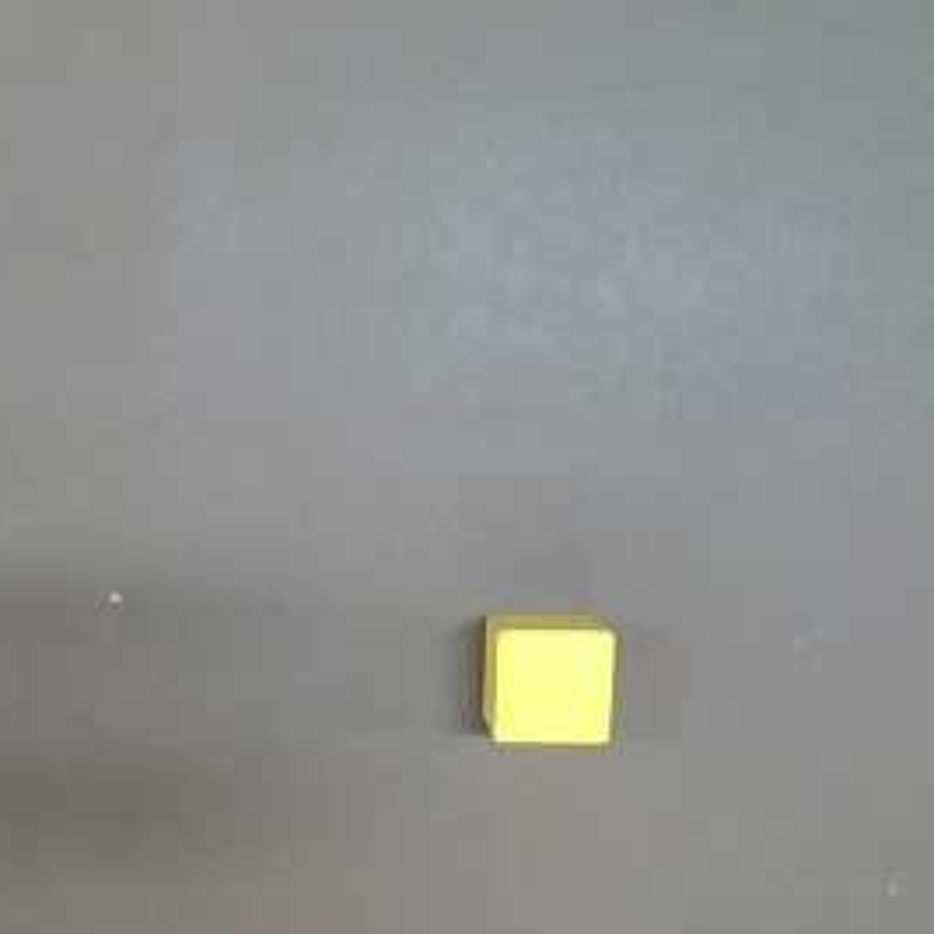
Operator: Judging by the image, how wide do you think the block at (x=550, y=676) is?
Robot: 2.3 inches
